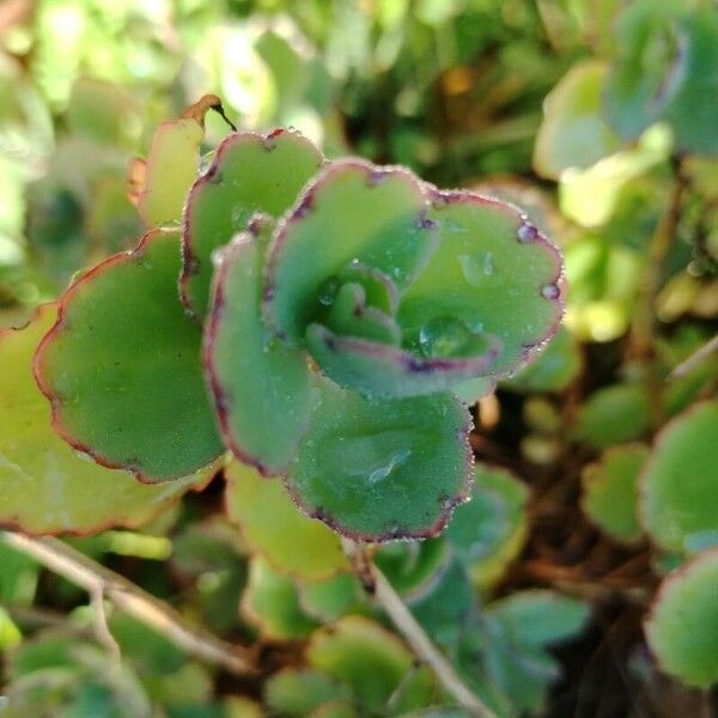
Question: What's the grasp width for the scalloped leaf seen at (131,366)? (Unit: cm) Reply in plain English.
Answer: To fit around the scalloped leaf seen at (131,366), the fingers should spread 2.6 cm.

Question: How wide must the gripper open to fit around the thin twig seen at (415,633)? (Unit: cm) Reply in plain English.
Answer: The breadth of the thin twig seen at (415,633) is about 0.3 cm.

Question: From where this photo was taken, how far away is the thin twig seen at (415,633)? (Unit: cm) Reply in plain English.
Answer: The thin twig seen at (415,633) has a depth from the camera of 21.1 cm.

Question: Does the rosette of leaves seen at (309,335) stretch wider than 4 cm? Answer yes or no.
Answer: yes

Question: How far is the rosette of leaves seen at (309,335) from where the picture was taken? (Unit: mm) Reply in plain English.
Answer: The distance between the lens and the rosette of leaves seen at (309,335) is 152 mm.

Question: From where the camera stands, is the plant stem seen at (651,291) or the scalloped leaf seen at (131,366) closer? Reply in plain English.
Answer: Between the scalloped leaf seen at (131,366) and the plant stem seen at (651,291), the nearer to the camera turns out to be the scalloped leaf.

